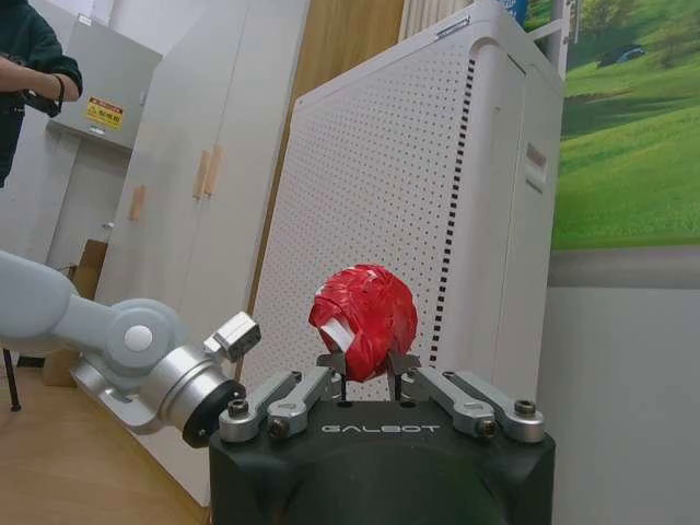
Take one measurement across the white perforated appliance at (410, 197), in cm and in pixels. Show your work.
Real size ≈ 58.3 cm
Opposite edges: (280, 185), (551, 211)
Size in pixels = √((551 − 280)² + (211 − 185)²) = 272 px
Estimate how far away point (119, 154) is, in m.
2.622
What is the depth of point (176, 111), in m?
1.796
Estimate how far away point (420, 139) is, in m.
0.704
